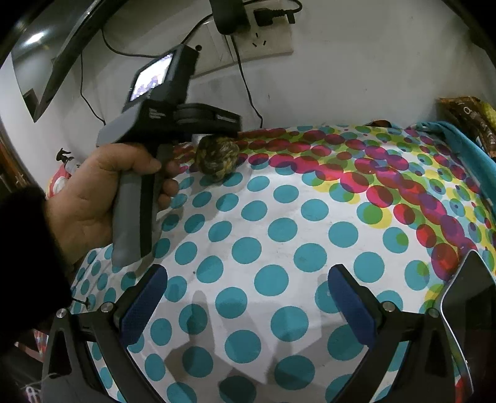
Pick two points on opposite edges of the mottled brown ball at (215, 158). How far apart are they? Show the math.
Actual size ≈ 5.0 cm
Edges: (195, 154), (237, 163)
Size in the image = √((237 − 195)² + (163 − 154)²) = 43 px
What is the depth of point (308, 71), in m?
0.198
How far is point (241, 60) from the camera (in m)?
0.205
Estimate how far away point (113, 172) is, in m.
0.115
